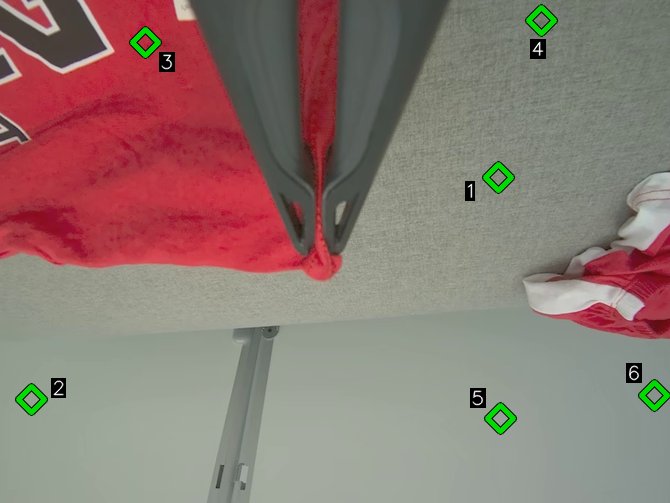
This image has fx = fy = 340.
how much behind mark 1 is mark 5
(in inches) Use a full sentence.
Mark 5 is more remote from the camera than mark 1 by 11.9 in.

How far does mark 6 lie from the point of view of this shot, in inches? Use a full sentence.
From the lens, mark 6 is about 19.0 in away.

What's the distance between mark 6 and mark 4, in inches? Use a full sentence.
distance from mark 6 to mark 4 is roughly 23.7 in

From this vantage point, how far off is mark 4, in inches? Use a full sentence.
The z-distance from the camera to mark 4 is 5.8 in.

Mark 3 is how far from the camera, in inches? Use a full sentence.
Judging by eye, mark 3 is 6.3 in from the camera.

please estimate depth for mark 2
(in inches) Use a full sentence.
The camera is separated from mark 2 by 28.2 in.

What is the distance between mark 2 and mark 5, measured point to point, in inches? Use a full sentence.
The Euclidean distance from mark 2 to mark 5 measures 37.6 in.

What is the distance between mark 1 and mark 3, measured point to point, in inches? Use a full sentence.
A straight line from mark 1 to mark 3 would be 8.0 in long.

